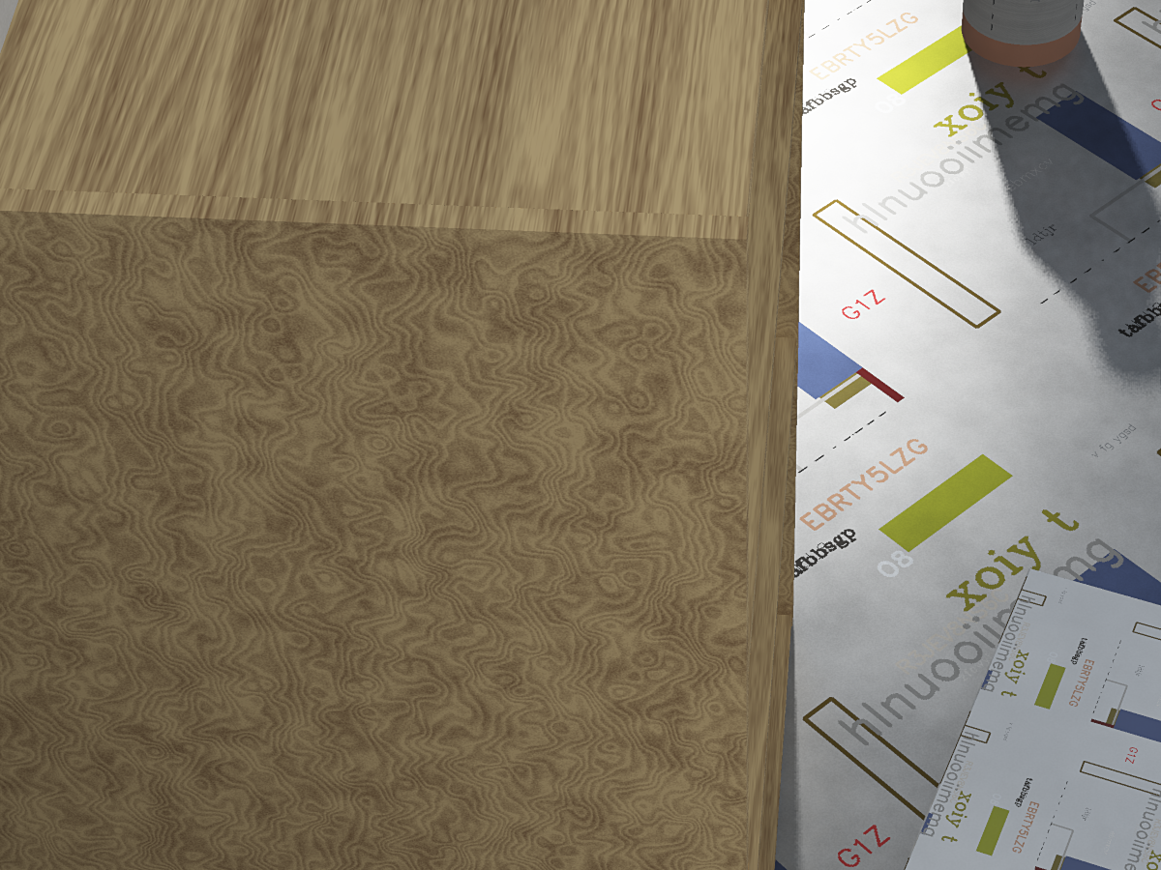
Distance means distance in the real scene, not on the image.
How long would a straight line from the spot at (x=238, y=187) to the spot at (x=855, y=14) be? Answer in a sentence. In the real scene, the spot at (x=238, y=187) and the spot at (x=855, y=14) are separated by 91.8 centimeters, point to point.
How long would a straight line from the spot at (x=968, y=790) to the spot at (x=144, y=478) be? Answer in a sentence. In the real scene, the spot at (x=968, y=790) and the spot at (x=144, y=478) are separated by 47.3 centimeters, point to point.
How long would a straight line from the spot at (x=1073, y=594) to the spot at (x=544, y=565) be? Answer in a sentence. In the real scene, the spot at (x=1073, y=594) and the spot at (x=544, y=565) are separated by 48.0 centimeters, point to point.
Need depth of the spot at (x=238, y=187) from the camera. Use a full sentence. The distance between the camera and the spot at (x=238, y=187) comes out to 65.5 centimeters.
